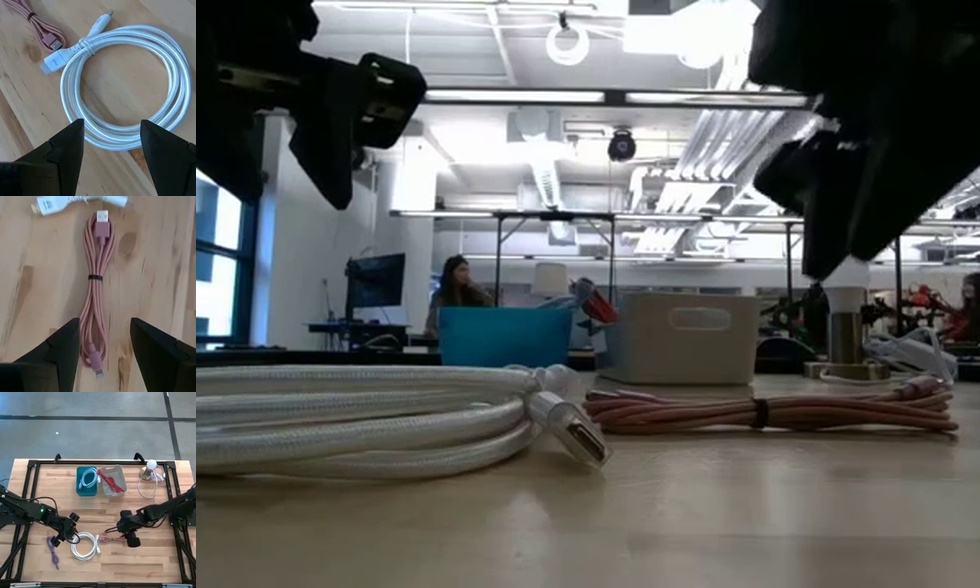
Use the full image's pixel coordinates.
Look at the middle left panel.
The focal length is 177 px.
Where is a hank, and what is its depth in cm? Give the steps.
Position in the image: (96, 289)
Opposite edges: (93, 370), (100, 210)
Size in the image = sqrt((100 - 93)^2 + (370 - 210)^2) = 160 px
Real size ≈ 15.9 cm
Distance = focal length * real size / size in the image = 177 * 15.9 / 160 = 17.6 cm
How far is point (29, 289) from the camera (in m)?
0.191
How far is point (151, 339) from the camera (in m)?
0.077
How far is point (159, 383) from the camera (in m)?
0.071
